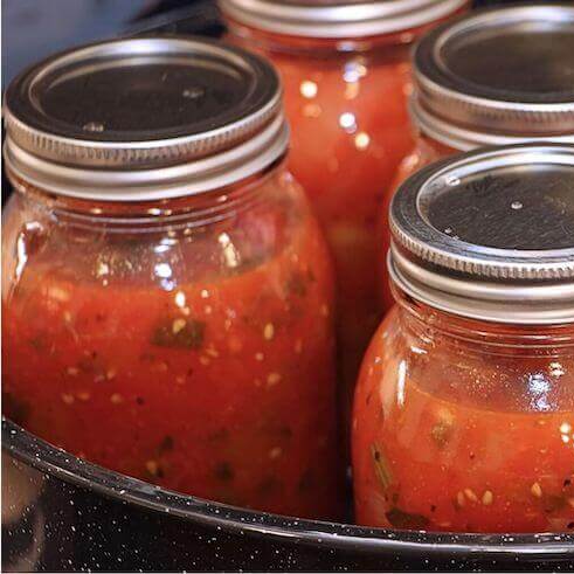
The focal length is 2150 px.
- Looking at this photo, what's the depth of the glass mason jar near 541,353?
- ~52 cm.
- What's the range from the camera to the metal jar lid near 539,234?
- ~53 cm.
